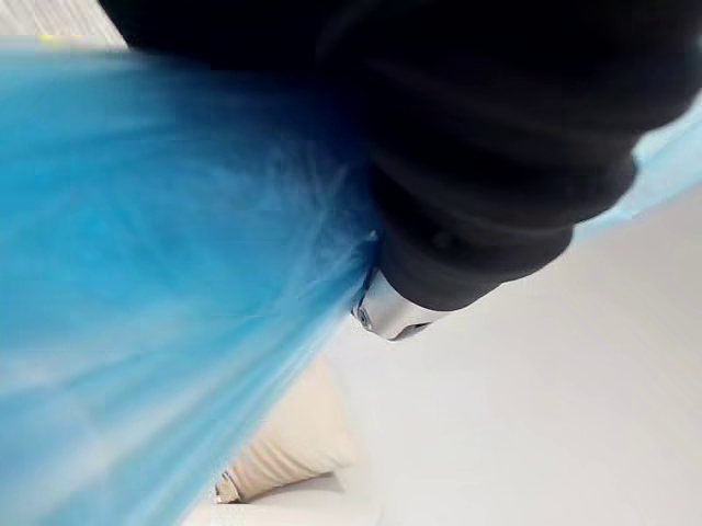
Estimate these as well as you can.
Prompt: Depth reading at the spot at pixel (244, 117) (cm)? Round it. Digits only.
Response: 7

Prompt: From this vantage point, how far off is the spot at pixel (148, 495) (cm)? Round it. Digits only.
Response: 8

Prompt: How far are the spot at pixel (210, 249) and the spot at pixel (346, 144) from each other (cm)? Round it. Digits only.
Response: 4

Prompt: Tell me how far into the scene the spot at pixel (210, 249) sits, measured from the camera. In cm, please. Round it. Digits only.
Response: 7

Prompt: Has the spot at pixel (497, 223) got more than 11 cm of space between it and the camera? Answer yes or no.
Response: No

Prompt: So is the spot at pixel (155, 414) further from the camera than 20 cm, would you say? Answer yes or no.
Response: No

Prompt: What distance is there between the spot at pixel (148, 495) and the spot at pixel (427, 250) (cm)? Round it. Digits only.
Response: 9

